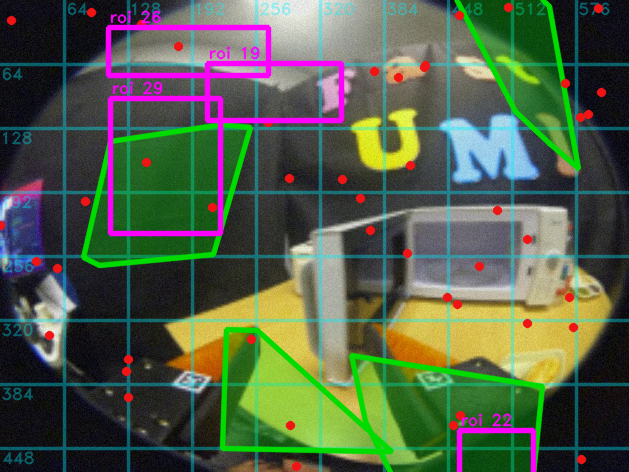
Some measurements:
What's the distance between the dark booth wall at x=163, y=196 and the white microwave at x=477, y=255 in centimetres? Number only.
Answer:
114.3
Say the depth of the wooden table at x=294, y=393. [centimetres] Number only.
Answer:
23.1
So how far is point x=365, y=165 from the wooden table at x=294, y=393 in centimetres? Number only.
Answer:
90.2
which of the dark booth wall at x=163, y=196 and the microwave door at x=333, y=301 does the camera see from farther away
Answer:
dark booth wall
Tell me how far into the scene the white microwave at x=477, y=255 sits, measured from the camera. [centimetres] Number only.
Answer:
53.7
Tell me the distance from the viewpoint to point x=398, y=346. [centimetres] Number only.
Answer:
10.4
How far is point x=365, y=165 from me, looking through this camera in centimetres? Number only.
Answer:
85.0
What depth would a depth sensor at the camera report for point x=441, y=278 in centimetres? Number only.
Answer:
46.8
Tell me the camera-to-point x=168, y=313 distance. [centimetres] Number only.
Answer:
66.0
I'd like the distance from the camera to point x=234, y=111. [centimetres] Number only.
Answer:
88.4
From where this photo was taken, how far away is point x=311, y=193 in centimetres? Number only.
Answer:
104.2
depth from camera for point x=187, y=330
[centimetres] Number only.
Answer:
43.1
